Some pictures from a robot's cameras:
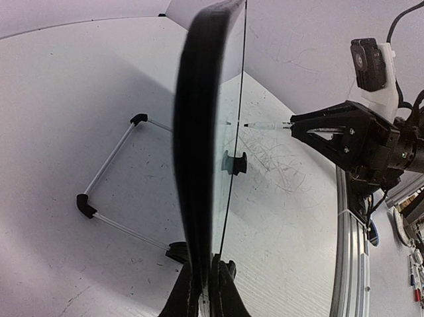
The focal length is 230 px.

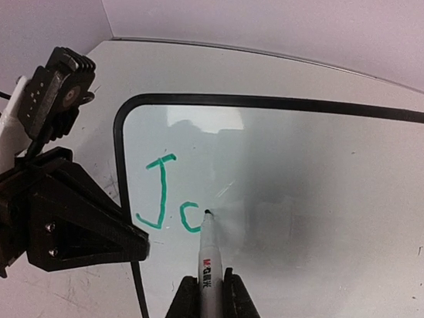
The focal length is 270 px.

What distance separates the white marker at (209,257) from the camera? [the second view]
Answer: 10.5 centimetres.
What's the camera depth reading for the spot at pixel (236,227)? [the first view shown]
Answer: 27.5 centimetres.
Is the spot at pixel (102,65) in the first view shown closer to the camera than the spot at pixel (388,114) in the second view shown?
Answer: No.
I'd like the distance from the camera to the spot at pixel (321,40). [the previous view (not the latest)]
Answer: 53.6 centimetres.
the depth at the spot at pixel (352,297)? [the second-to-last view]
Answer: 26.9 centimetres.
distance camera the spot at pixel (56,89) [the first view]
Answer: 25.4 centimetres.
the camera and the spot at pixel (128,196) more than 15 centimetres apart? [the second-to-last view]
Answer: Yes.
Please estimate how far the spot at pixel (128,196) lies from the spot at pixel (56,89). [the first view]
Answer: 18.4 centimetres.
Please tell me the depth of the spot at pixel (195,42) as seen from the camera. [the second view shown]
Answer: 60.5 centimetres.
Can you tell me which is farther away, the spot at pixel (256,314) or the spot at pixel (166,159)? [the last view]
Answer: The spot at pixel (166,159).
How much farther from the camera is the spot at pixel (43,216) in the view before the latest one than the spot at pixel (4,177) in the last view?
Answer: 3.6 centimetres.
